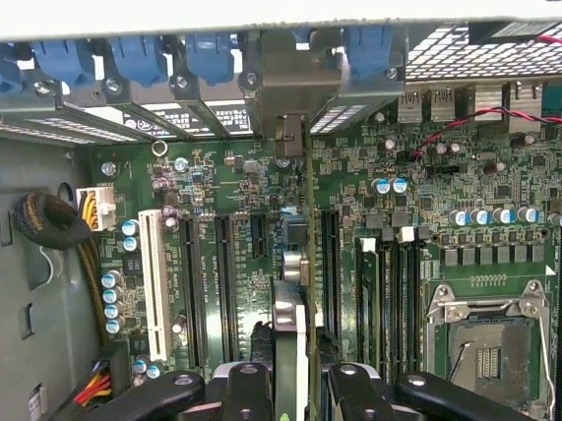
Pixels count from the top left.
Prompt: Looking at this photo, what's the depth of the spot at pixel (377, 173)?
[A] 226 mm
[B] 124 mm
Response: [A] 226 mm

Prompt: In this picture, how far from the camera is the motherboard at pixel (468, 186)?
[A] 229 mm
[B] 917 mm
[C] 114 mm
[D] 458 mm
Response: [A] 229 mm

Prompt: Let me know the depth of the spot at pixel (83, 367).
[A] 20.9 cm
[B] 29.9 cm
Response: [A] 20.9 cm

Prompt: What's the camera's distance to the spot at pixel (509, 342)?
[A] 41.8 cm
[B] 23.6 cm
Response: [B] 23.6 cm

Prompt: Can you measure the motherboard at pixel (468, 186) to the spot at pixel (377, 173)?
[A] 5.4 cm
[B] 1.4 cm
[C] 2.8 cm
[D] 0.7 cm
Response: [A] 5.4 cm

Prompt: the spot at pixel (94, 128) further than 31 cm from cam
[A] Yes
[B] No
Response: [B] No

